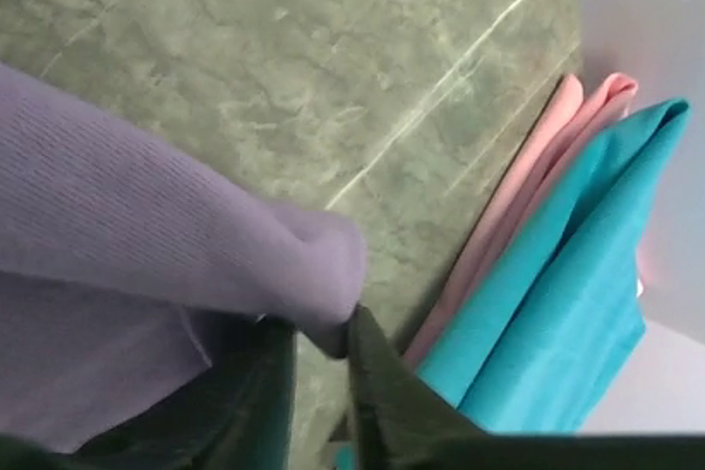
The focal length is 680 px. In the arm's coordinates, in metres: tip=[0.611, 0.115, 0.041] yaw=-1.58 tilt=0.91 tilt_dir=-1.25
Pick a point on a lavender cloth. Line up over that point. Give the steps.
Lavender cloth: at (7, 263)
Where the gripper would land: (319, 318)
Gap right in the image ≈ -0.055 m
Gap up in the image ≈ 0.044 m
Image right, in the arm's axes = (cos(yaw), sin(yaw)) = (cos(-1.58), sin(-1.58)) = (-0.009, -1.000)
Image up, in the arm's axes = (-sin(yaw), cos(yaw)) = (1.000, -0.009)
Move = gap right * image right + gap up * image up = -0.055 * (-0.009, -1.000) + 0.044 * (1.000, -0.009) = (0.044, 0.055) m
Target = tip + move = (0.611, 0.115) + (0.044, 0.055) = (0.655, 0.170) m
Distance to move = sqrt(0.044^2 + 0.055^2) = 0.070 m
Lined up before the move (within 0.02 m)? 0.070 >= 0.02, so no
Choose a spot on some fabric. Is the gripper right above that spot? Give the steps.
Fabric: at (537, 345)
Where the gripper would land: (319, 318)
Gap right in the image ≈ 0.088 m
Gap up in the image ≈ -0.063 m
Image right, in the arm's axes = (cos(yaw), sin(yaw)) = (cos(-1.58), sin(-1.58)) = (-0.009, -1.000)
Image up, in the arm's axes = (-sin(yaw), cos(yaw)) = (1.000, -0.009)
Move = gap right * image right + gap up * image up = 0.088 * (-0.009, -1.000) + (-0.063) * (1.000, -0.009) = (-0.064, -0.087) m
Target = tip + move = (0.611, 0.115) + (-0.064, -0.087) = (0.547, 0.028) m
Distance to move = sqrt((-0.064)^2 + (-0.087)^2) = 0.108 m
Lined up (within 0.02 m)? 0.108 >= 0.02, so no
